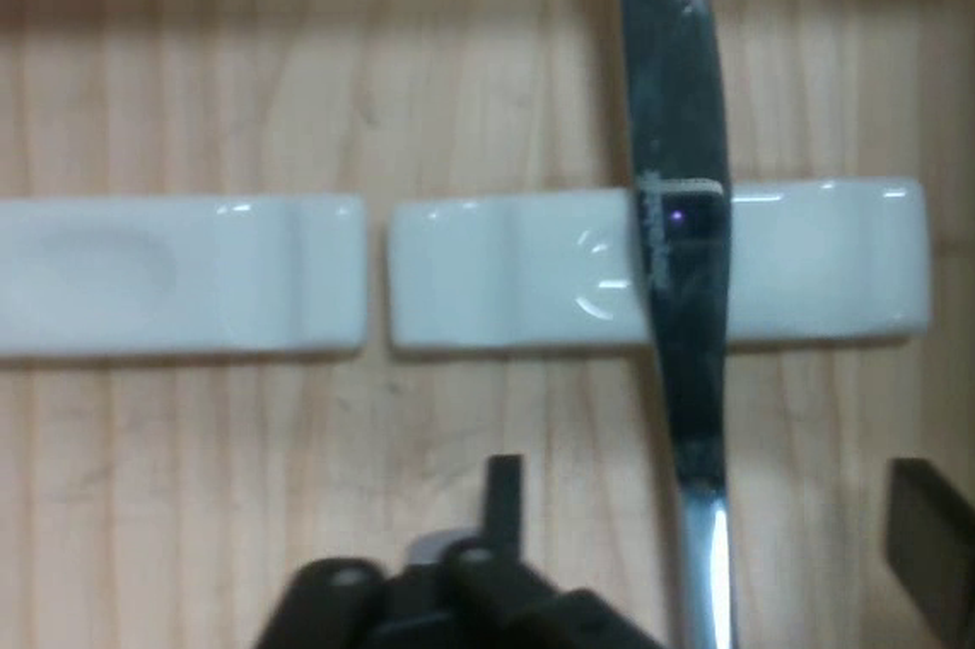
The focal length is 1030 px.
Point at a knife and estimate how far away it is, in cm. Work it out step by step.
Location: (678, 245)
Endpoints: (641, 284), (729, 277)
Size in pixels = √((729 - 641)² + (284 - 277)²) = 88 px
True size ≈ 1.8 cm
Distance = focal length · true size / size in pixels = 1030 · 1.8 / 88 = 21.1 cm
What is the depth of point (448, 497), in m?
0.226
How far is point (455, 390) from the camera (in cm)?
22.5
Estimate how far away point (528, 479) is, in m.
0.225
